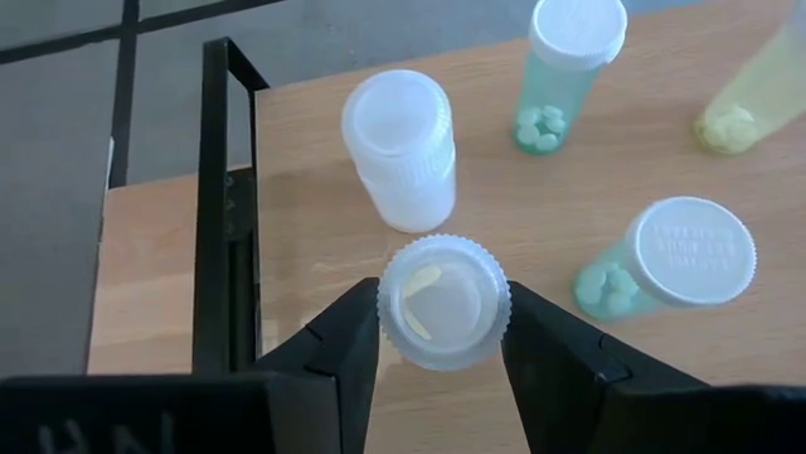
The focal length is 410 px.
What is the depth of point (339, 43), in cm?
140.1
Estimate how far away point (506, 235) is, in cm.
16.2
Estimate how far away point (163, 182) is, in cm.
36.1
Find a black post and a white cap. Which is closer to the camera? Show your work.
Black post: pixel (227, 201), depth ≈ 14.6 cm
White cap: pixel (443, 303), depth ≈ 9.5 cm
Depths: 9.5 < 14.6
Closer: white cap
